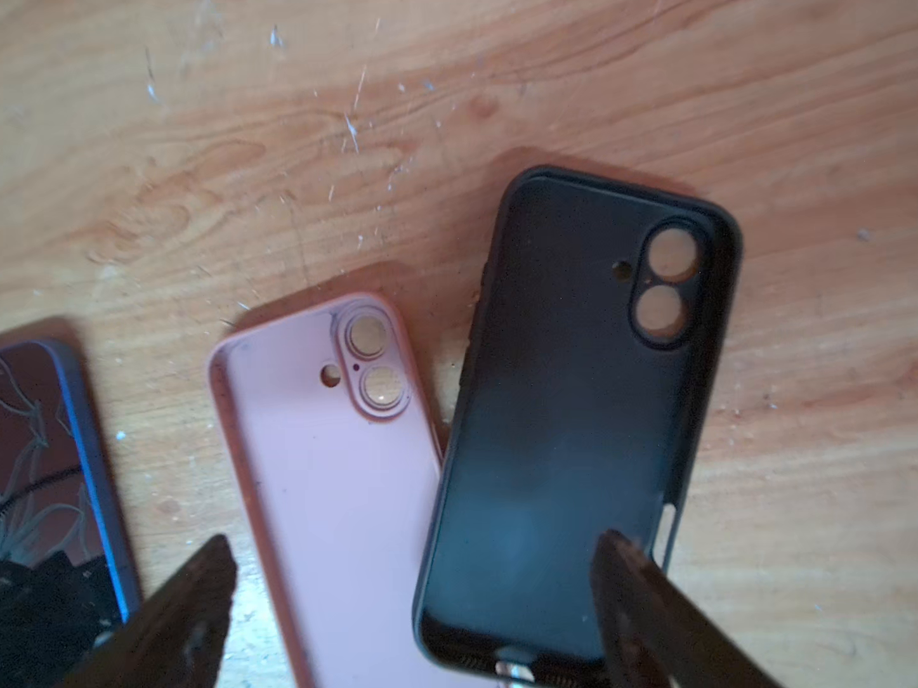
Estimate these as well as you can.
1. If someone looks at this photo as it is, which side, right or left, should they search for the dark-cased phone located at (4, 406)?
left
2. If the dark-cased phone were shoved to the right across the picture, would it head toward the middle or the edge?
the middle
